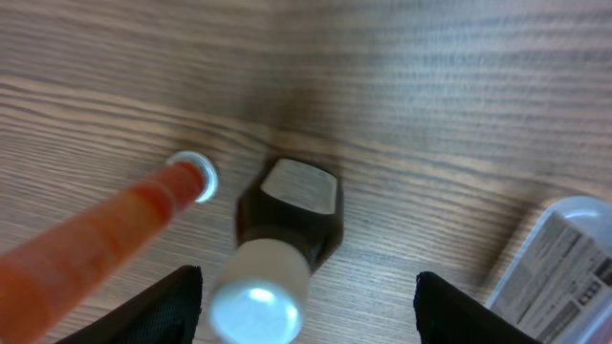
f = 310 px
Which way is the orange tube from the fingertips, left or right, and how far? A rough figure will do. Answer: left by 78 mm
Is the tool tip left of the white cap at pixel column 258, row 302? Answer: nope
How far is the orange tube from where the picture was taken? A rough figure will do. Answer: ~98 mm
